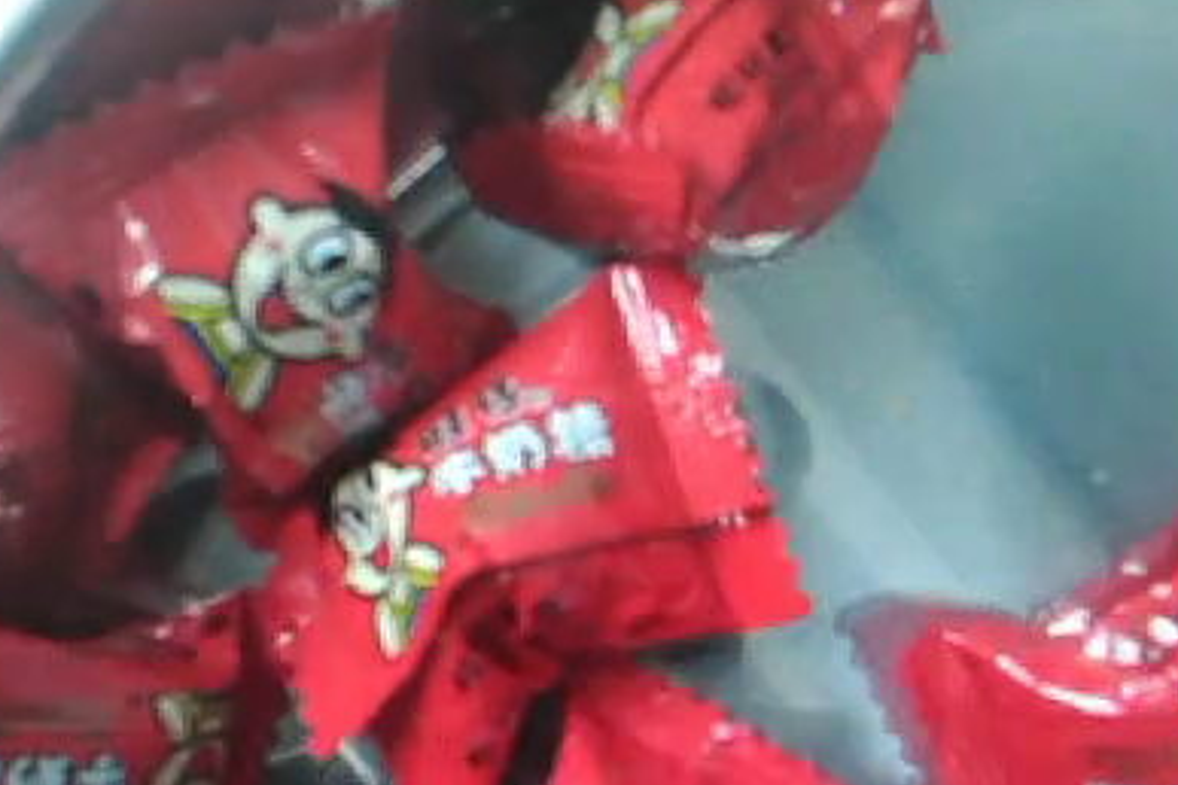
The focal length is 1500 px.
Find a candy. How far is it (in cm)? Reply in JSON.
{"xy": [725, 108], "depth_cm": 10.1}
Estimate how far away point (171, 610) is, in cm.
12.1
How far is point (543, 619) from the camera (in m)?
0.10
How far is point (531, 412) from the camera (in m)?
0.10
